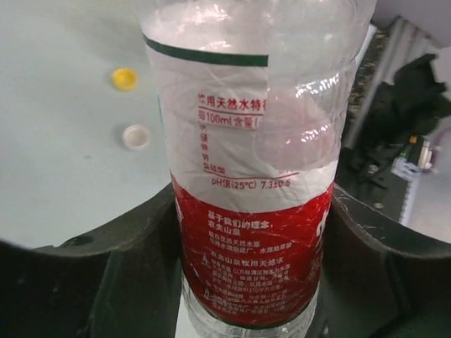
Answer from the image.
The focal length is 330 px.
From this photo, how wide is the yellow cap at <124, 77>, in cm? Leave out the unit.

3.1

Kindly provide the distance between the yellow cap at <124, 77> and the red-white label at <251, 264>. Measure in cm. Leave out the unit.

41.2

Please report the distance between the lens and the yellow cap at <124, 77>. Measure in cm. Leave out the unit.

44.3

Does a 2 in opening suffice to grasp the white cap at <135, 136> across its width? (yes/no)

Yes.

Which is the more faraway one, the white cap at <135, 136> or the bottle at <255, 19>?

white cap

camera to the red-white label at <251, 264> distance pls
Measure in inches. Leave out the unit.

3.6

